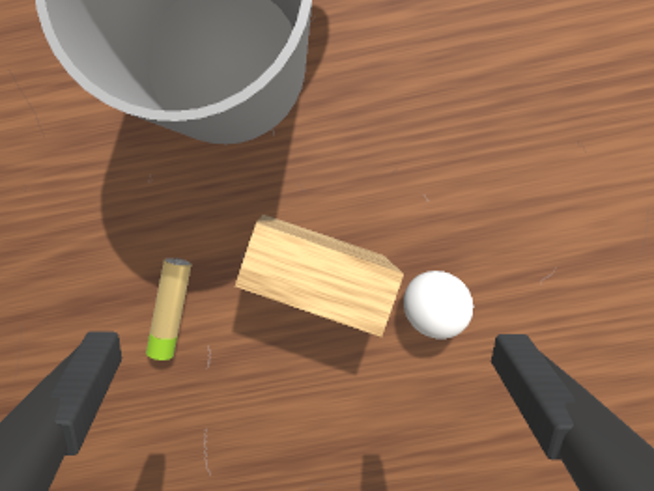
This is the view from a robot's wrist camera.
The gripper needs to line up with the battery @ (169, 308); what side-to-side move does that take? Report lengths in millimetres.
63mm left

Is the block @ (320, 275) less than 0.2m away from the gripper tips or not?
yes

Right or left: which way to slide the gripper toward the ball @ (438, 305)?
right

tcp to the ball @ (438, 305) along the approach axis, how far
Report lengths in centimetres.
around 8.5cm

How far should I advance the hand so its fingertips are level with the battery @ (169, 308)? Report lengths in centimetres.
around 10.1cm

